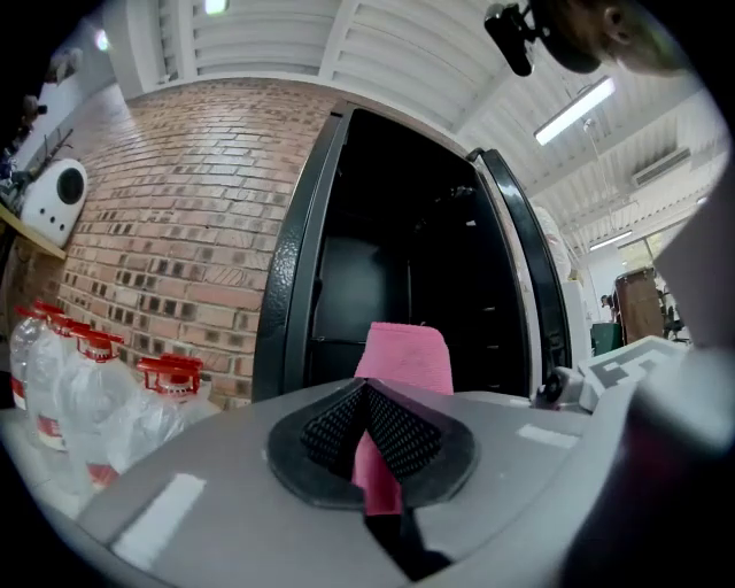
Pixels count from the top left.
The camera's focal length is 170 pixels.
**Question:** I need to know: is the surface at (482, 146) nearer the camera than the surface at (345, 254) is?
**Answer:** no

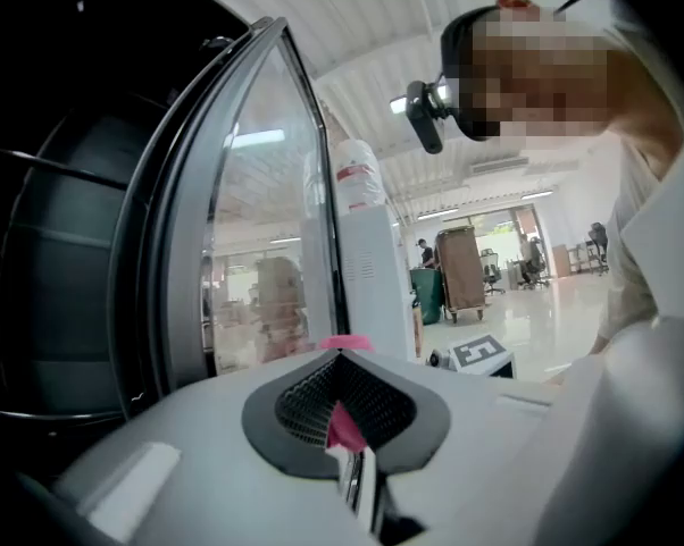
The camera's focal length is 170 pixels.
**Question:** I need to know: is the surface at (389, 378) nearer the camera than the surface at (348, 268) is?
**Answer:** yes

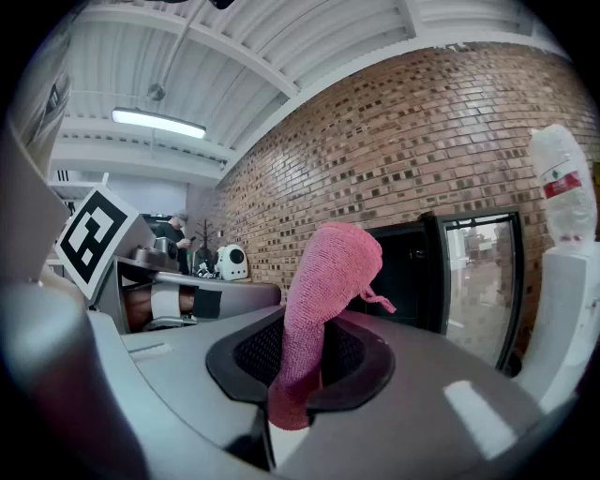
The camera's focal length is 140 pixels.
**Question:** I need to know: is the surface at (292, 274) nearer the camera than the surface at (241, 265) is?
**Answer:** yes

